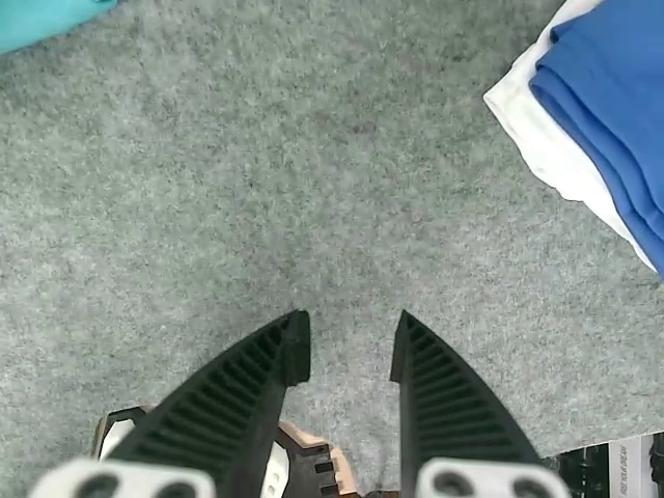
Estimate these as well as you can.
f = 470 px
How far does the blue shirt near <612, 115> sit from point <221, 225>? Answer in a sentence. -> The straight-line distance between point <221, 225> and the blue shirt near <612, 115> is 17.7 centimeters.
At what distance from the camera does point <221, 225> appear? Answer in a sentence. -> From the lens, point <221, 225> is about 23.1 centimeters away.
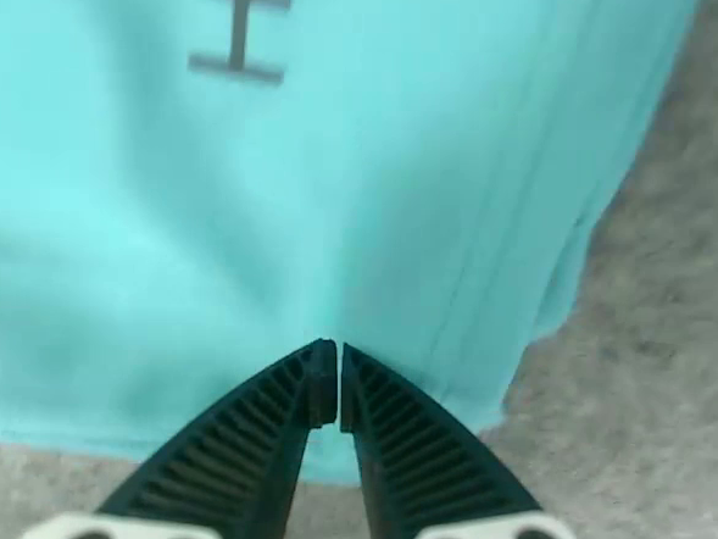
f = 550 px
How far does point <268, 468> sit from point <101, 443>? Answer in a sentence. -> The straight-line distance between point <101, 443> and point <268, 468> is 10.4 centimeters.
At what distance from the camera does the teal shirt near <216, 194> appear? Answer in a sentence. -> From the lens, the teal shirt near <216, 194> is about 13.7 centimeters away.
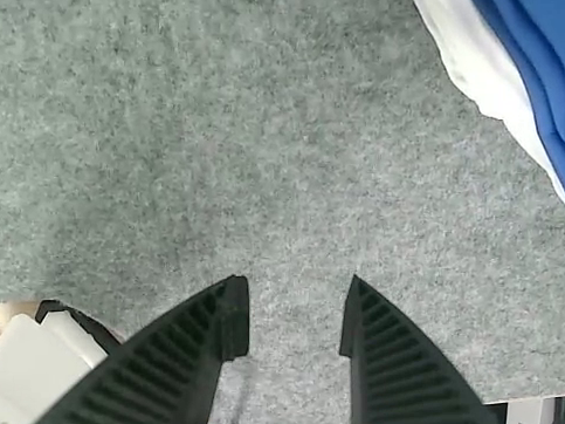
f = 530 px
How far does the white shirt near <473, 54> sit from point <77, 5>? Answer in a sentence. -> The straight-line distance between point <77, 5> and the white shirt near <473, 54> is 15.3 centimeters.
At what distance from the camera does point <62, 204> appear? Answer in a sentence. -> From the lens, point <62, 204> is about 22.7 centimeters away.
